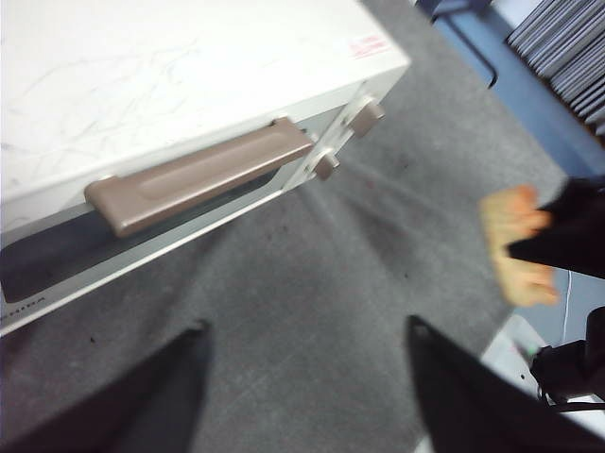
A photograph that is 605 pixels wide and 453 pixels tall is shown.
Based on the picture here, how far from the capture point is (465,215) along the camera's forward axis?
64.4 centimetres

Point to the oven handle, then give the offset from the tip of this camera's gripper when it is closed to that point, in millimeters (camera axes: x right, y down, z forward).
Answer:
(198, 175), offset (-59, -57, 103)

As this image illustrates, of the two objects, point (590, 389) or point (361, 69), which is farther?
point (590, 389)

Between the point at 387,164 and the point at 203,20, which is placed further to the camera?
the point at 387,164

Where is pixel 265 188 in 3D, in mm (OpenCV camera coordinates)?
(-43, -38, 416)

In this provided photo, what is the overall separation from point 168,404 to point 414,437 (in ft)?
1.327

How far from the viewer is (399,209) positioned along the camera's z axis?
0.585 metres

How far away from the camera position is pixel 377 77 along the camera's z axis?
0.339 meters

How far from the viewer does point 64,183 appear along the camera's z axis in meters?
0.186

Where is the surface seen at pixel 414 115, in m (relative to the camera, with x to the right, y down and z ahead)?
(0.174, -0.186, 0.715)

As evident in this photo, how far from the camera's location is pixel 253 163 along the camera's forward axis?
24.6cm

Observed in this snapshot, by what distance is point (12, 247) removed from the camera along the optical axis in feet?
0.673

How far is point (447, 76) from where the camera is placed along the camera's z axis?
2.729 ft

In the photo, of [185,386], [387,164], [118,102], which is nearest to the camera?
[185,386]

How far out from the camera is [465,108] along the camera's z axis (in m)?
0.802

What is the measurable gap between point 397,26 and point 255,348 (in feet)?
2.324

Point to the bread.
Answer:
(503, 238)

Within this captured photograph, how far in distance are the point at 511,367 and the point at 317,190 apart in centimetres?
32.7

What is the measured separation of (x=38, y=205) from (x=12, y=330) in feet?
0.623
